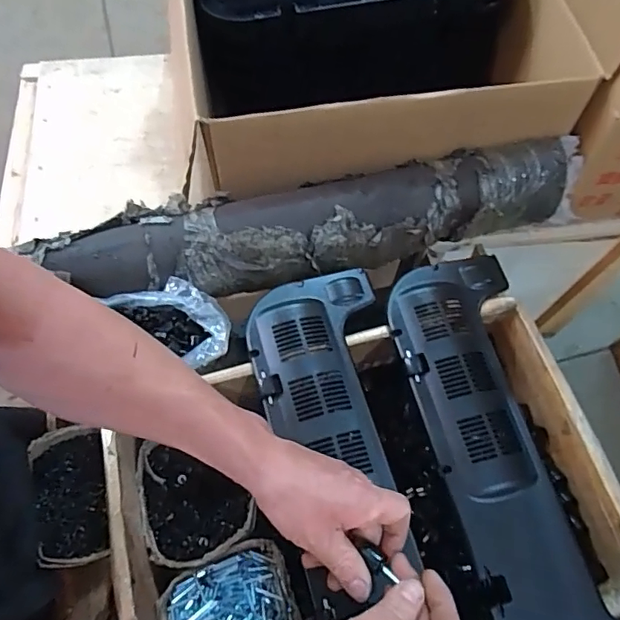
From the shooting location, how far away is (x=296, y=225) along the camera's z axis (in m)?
0.67

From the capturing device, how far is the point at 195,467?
0.68 meters

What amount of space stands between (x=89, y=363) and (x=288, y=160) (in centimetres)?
42.0

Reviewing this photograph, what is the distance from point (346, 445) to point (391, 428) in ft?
0.58

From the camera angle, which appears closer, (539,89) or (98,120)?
(539,89)

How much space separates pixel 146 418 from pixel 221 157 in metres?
0.39

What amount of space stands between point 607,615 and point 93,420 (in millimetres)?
511

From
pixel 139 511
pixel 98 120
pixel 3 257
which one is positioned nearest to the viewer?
pixel 3 257

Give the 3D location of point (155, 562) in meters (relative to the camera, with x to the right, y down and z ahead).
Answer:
(-0.177, 0.289, 0.594)

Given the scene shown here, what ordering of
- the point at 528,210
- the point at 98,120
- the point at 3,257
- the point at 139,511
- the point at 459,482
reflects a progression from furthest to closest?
the point at 98,120, the point at 528,210, the point at 139,511, the point at 459,482, the point at 3,257

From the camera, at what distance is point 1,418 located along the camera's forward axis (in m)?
0.65

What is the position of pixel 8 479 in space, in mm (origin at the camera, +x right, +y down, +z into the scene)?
(-331, 186, 570)

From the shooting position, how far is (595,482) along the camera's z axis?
574 millimetres

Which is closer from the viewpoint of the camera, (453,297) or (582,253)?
(453,297)

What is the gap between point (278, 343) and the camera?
1.970ft

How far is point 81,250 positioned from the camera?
667mm

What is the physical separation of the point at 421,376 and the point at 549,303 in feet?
2.81

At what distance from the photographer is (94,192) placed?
95.9cm

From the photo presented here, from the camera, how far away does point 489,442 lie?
21.87 inches

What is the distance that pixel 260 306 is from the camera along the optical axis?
627mm

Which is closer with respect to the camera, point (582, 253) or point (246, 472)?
point (246, 472)

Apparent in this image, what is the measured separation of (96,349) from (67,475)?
1.275 ft

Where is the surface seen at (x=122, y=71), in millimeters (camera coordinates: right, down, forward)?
(-387, -492, 1071)
